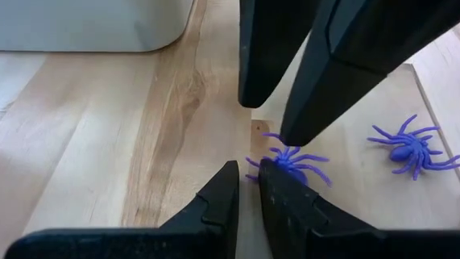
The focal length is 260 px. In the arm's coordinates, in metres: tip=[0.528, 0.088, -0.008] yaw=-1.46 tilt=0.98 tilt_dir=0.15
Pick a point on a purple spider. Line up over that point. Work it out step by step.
Purple spider: at (292, 163)
Where the gripper would land: (250, 176)
Error right in the image ~ 0.018 m
Error up in the image ~ 0.006 m
Image right, in the arm's axes = (cos(yaw), sin(yaw)) = (cos(-1.46), sin(-1.46)) = (0.111, -0.994)
Image up, in the arm's axes = (-sin(yaw), cos(yaw)) = (0.994, 0.111)
Move = error right * image right + error up * image up = 0.018 * (0.111, -0.994) + 0.006 * (0.994, 0.111) = (0.008, -0.017) m
Goal = tip + move = (0.528, 0.088) + (0.008, -0.017) = (0.536, 0.071) m
Length of the move = sqrt(0.008**2 + (-0.017)**2) = 0.019 m
Lined up to begin with (within 0.02 m)? 0.019 < 0.02, so yes
